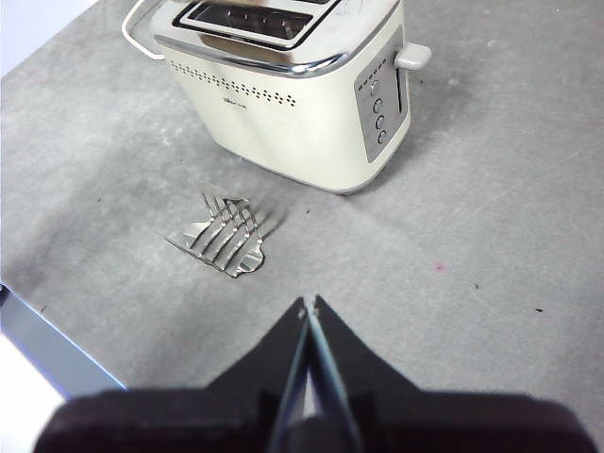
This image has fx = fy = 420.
Q1. Give the two-axis move, ignoring depth, that centers the gripper on the toaster. Use centimeters. Roughly is fine.
A1. Adjust 1 cm left and 5 cm up.

Q2. Suppose you drive the end effector forward by 49 cm. Would you still come up short of the toaster?
A2. no

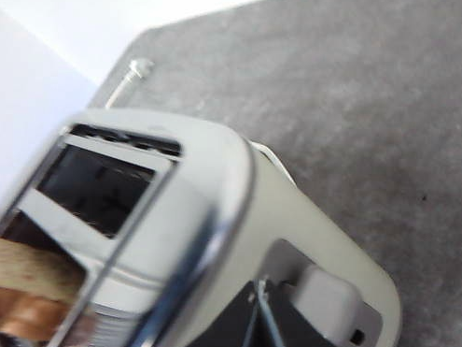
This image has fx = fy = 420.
Q3. Give the two-axis move, ignoring depth, that centers the gripper on the toaster. Use centimeters. Roughly is fine.
A3. Adjust 3 cm left and 1 cm up.

Q4. Suppose you drive the end effector forward by 10 cm. Would you still come up short of the toaster?
A4. no

